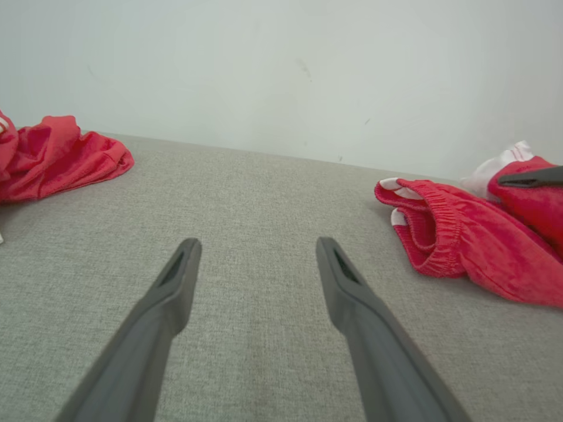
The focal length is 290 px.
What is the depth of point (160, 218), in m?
0.238
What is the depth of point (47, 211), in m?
0.231
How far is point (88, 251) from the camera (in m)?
0.202
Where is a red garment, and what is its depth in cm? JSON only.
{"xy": [464, 239], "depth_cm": 20.4}
